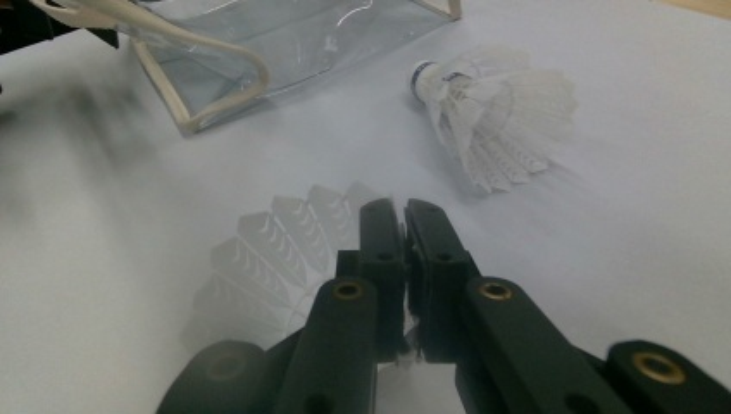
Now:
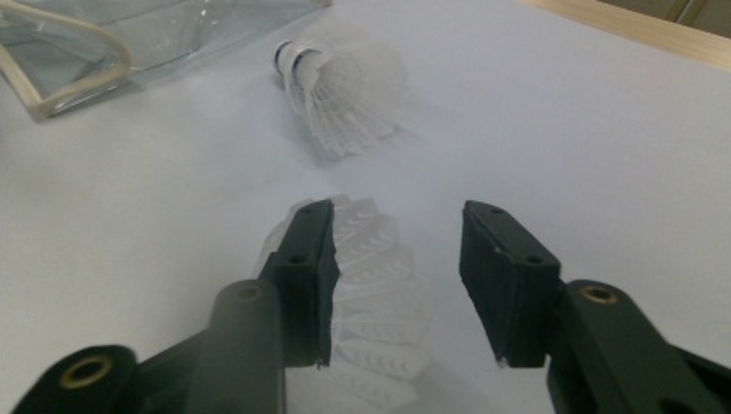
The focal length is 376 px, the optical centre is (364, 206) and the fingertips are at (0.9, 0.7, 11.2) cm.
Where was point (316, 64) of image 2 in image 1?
[465, 91]
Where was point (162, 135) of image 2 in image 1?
[297, 156]
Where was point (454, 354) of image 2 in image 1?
out of view
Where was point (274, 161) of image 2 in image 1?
[414, 193]
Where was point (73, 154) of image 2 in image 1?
[216, 171]
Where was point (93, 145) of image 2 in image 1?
[233, 163]
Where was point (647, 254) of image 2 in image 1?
out of view
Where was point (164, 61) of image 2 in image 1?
[298, 80]
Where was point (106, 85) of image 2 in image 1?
[244, 103]
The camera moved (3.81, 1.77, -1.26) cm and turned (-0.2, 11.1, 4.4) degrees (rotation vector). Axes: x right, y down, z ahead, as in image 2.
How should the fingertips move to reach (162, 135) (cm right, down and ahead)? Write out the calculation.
Same point in image 1: (297, 156)
Lens distortion: small
Corrected for the turn = (297, 156) rotated by (0.2, -11.1, -4.4) degrees = (214, 160)
Parallax in x = 214 - 162 = 52 px
Pixels from centre = 214 - 364 = -150 px
Depth = (focal length · move right - pixels from centre · move ahead) / parallax = (376 · 3.81 - (-150) · (-1.26)) / 52 = (1432.56 - 189) / 52 = 1243.56 / 52 = 23.9 cm
Right of the camera = (x - centre x) · depth / focal length = (162 - 364) · 23.9 / 376 = -12.8 cm
Down from the camera = (y - centre y) · depth / focal length = (135 - 206) · 23.9 / 376 = -4.5 cm
Offset = (right, down, depth) - fingertips = (-12.8, -4.5, 23.9) - (0.9, 0.7, 11.2) = (-13.7, -5.2, 12.7) cm
Would the fingertips close on that exact spot? no
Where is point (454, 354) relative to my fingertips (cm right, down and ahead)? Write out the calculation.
Same point in image 1: out of view, so can't triangulate
Depth ≈ 14.8 cm
Right of the camera = (x - centre x) · depth / focal length = (454 - 364) · 14.8 / 376 = 3.5 cm
Down from the camera = (y - centre y) · depth / focal length = (354 - 206) · 14.8 / 376 = 5.8 cm
Offset = (right, down, depth) - fingertips = (3.5, 5.8, 14.8) - (0.9, 0.7, 11.2) = (2.6, 5.1, 3.6) cm
Would the fingertips close on that exact spot? no
